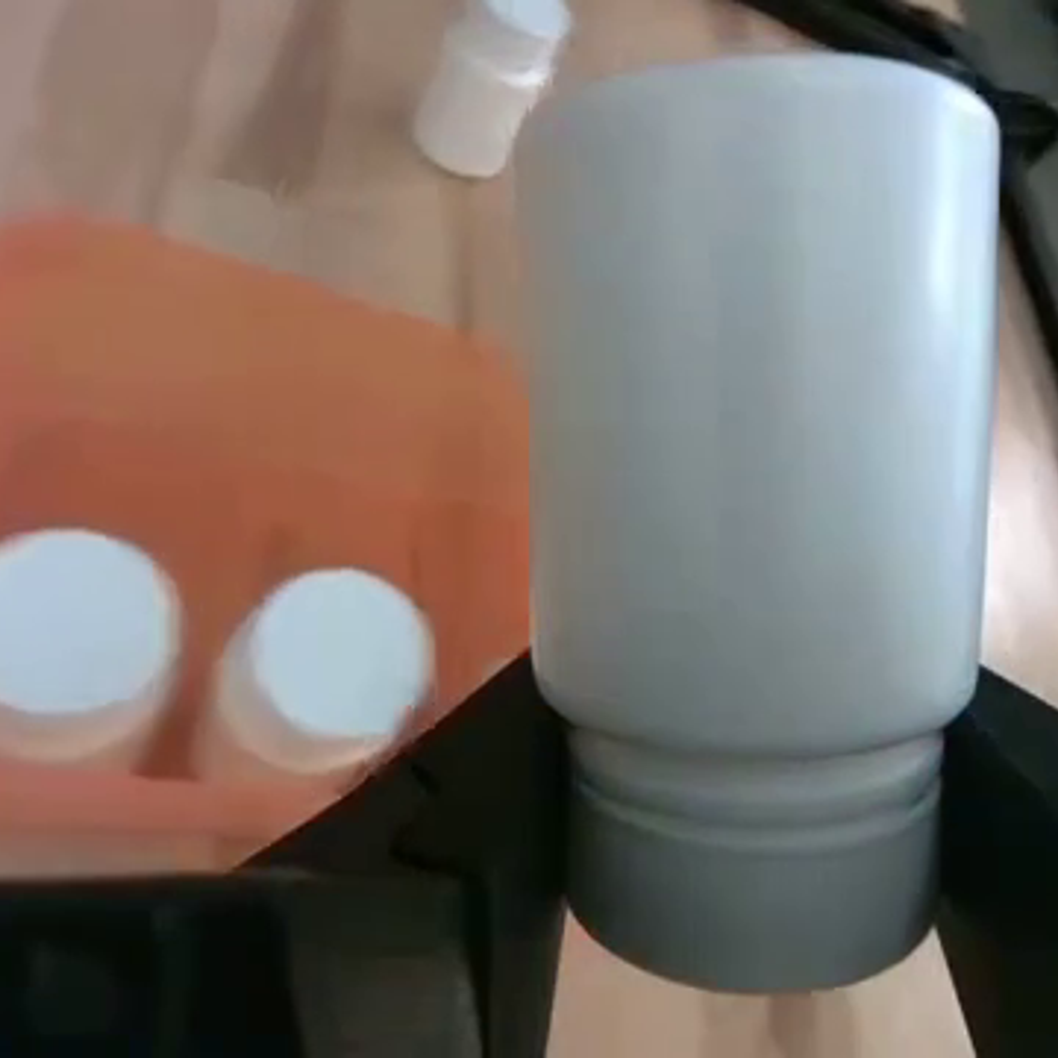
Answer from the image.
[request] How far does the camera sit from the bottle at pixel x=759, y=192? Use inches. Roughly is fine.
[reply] Close to 3 inches.
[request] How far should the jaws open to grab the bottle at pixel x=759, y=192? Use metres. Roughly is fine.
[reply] roughly 0.04 metres
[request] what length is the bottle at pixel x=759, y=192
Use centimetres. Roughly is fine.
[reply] It measures roughly 7 centimetres.
